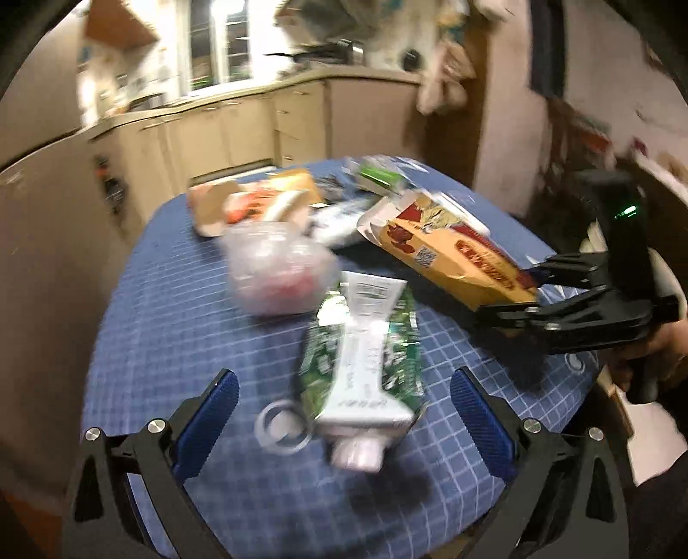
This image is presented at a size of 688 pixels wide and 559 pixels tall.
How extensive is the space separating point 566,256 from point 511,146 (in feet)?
3.974

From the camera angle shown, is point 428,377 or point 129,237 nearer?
point 428,377

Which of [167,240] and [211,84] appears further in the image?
[211,84]

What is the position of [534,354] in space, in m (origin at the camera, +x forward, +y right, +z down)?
(0.179, 0.164, 0.054)

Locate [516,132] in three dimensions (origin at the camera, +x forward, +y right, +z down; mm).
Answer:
(903, 845, -778)

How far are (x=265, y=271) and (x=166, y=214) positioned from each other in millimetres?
374

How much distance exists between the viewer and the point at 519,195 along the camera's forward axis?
47.78 inches

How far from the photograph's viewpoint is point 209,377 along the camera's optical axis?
0.173 meters

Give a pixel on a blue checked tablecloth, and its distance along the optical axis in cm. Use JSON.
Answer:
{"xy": [171, 323], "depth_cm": 20.9}

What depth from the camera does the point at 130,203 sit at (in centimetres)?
72.9

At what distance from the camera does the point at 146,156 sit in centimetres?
83.3

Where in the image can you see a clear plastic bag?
(275, 267)

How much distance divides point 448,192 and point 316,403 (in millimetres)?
418

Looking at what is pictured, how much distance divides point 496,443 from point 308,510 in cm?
11.2

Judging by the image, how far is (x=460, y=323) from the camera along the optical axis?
0.680 feet

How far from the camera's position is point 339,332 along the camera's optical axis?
172 mm

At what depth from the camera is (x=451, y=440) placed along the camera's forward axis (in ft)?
0.454

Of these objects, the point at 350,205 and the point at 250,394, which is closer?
the point at 250,394

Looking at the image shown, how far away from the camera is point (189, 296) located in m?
0.235
